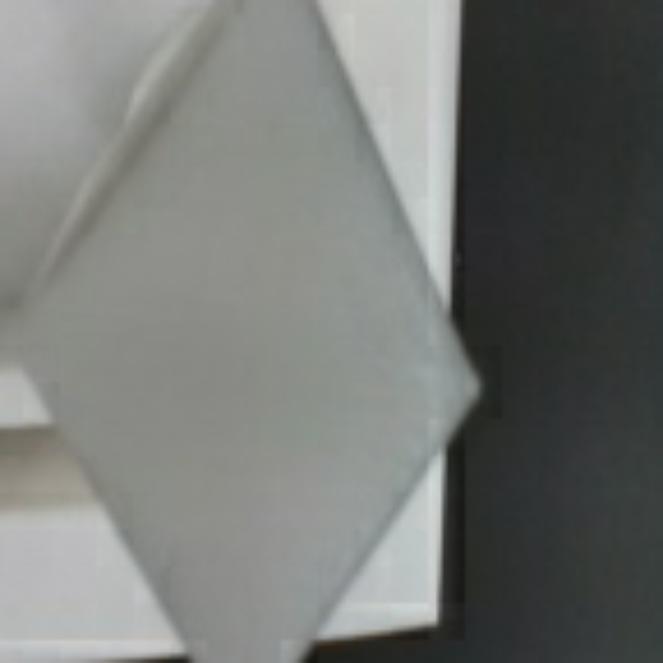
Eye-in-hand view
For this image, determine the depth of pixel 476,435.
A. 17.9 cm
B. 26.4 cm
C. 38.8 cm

A

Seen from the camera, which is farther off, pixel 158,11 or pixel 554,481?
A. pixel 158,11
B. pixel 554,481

B

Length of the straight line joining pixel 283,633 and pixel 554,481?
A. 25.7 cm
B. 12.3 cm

B

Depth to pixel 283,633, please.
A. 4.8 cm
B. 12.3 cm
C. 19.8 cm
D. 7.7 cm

D

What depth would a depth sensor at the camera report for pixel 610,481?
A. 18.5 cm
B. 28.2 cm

A

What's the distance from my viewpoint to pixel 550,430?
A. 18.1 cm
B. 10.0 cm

A

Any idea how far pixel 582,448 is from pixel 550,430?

0.9 cm

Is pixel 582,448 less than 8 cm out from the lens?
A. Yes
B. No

B

